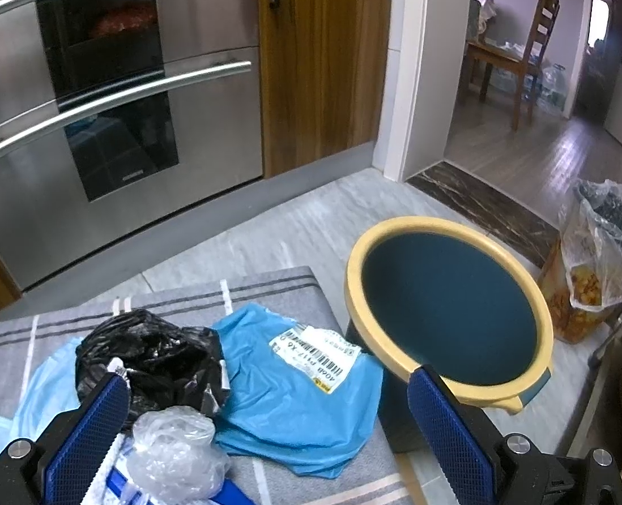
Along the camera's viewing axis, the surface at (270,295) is 38.0 centimetres out.
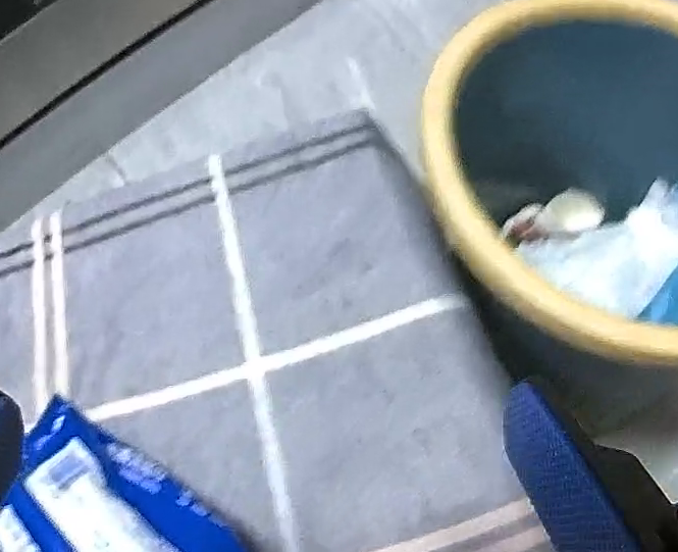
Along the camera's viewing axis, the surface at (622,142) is 44.6 centimetres out.
